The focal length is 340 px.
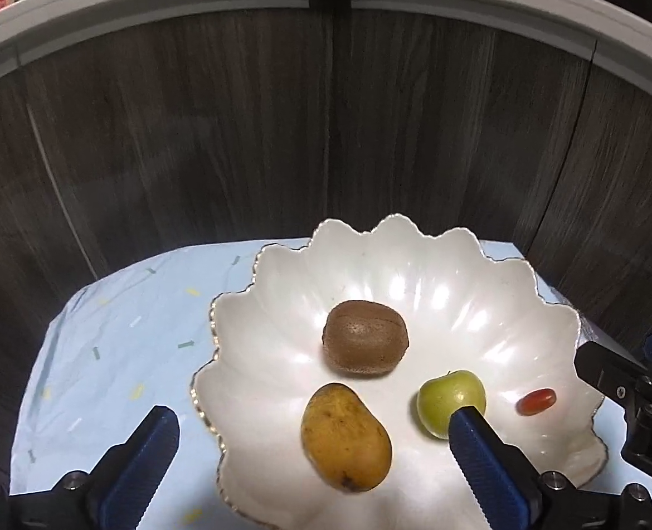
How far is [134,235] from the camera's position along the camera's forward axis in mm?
412

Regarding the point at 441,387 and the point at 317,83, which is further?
the point at 317,83

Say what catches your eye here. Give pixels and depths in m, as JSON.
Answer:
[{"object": "small red grape tomato", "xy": [536, 401], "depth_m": 0.208}, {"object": "mango", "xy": [346, 446], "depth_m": 0.175}, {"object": "pale blue cloth", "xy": [117, 358], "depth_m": 0.251}, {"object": "green fruit", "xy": [452, 394], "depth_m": 0.191}, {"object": "white scalloped bowl", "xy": [438, 529], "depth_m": 0.155}, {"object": "kiwi", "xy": [365, 337], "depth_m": 0.223}]

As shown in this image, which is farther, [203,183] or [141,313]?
[203,183]

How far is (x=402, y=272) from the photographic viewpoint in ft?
0.985

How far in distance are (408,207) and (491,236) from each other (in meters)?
0.143

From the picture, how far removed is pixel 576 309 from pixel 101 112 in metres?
0.638

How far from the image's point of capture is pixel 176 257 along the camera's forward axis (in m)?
0.354

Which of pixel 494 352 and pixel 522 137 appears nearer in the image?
pixel 494 352

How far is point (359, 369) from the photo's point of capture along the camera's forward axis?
0.230 meters

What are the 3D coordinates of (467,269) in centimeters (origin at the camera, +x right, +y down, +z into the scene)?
(12.6, 0.1, 28.7)

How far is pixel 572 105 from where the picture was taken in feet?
0.911

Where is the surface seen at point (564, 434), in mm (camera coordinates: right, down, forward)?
(171, 111, 176)

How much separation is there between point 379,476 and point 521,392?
0.472ft

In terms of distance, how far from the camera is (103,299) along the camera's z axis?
301 millimetres

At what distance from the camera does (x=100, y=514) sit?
0.048 m

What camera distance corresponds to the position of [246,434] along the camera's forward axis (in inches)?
7.15

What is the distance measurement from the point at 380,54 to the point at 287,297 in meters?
0.389
